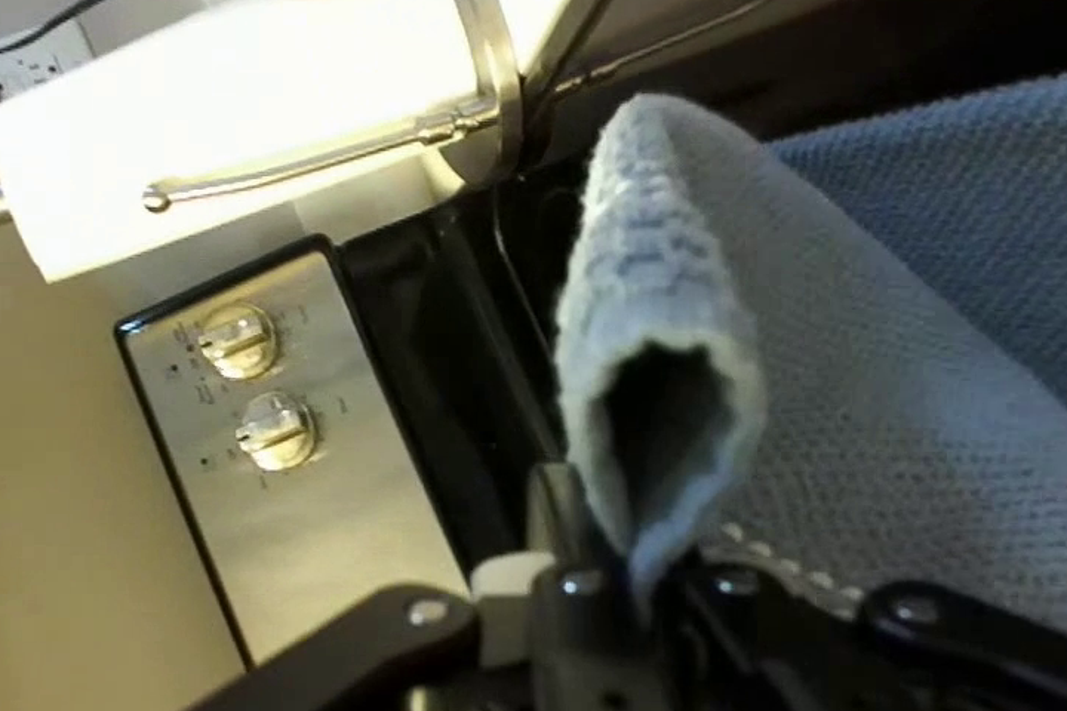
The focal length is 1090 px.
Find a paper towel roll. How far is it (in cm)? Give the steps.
Location: (313, 59)
Edge pixels: (2, 187), (462, 30)
Apparent size = sqrt((462 - 2)^2 + (187 - 30)^2) = 486 px
Actual size: about 27.9 cm
Distance = focal length * actual size / apparent size = 1090 * 27.9 / 486 = 62.6 cm
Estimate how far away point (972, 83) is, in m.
0.334
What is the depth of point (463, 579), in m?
0.717
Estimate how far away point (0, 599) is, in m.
0.788
